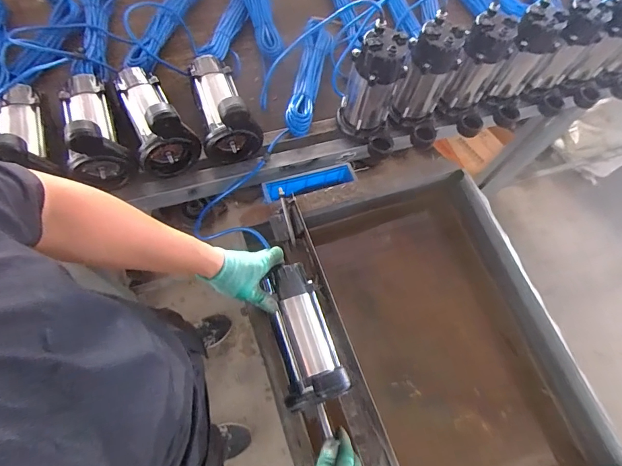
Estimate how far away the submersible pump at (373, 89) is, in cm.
81.5
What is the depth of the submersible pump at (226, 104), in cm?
82.3
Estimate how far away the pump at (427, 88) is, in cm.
84.6
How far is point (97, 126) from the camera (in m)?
0.708
